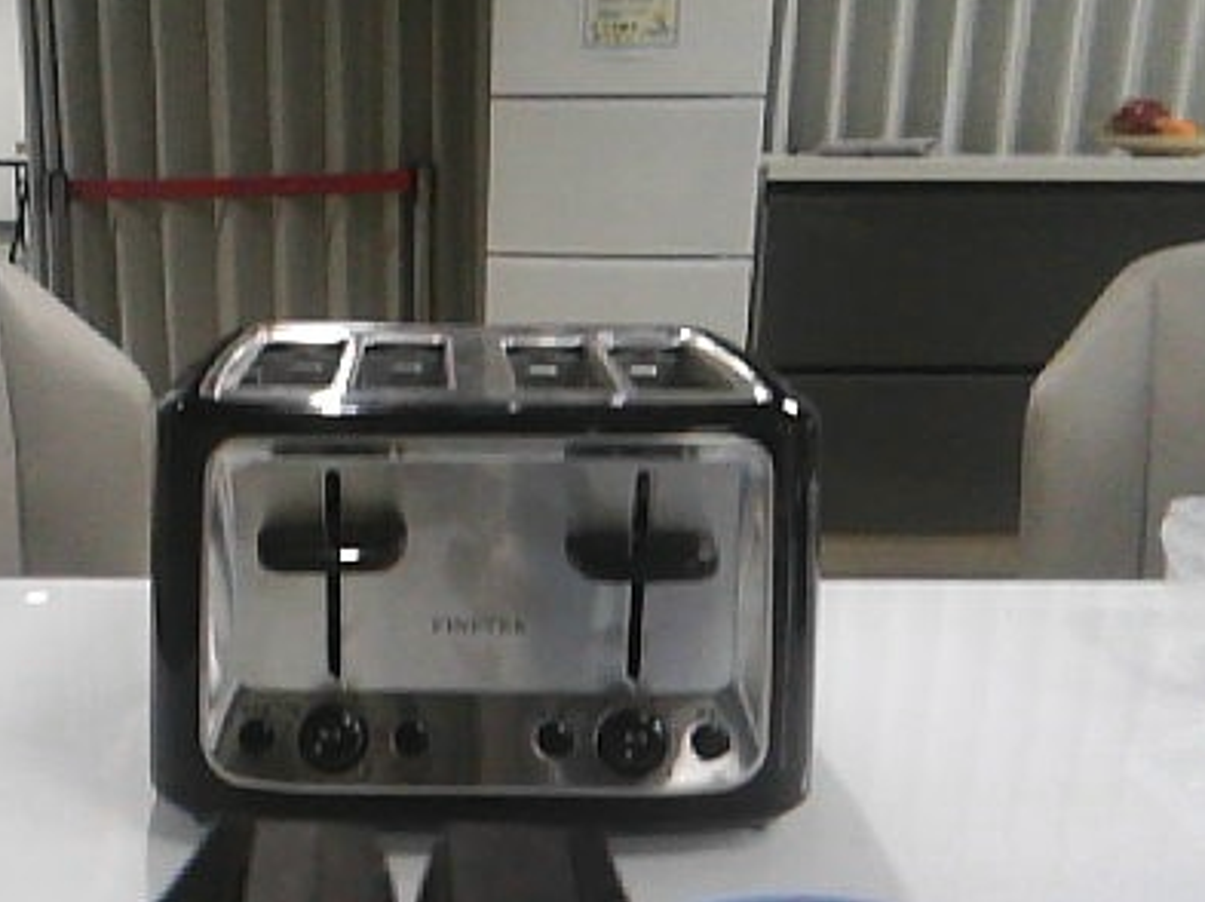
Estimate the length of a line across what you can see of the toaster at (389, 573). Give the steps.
Actual span: about 25.1 cm
Edge pixels: (154, 571), (813, 578)
Span in pixels = sqrt((813 - 154)^2 + (578 - 571)^2) = 659 px
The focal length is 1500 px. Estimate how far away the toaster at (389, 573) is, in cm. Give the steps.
Distance = focal length * actual span / span in pixels = 1500 * 25.1 / 659 = 57.1 cm
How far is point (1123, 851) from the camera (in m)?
0.597
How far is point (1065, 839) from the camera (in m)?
0.609
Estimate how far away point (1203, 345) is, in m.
1.644
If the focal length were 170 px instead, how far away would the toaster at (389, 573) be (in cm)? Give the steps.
Distance = focal length * actual span / span in pixels = 170 * 25.1 / 659 = 6.5 cm
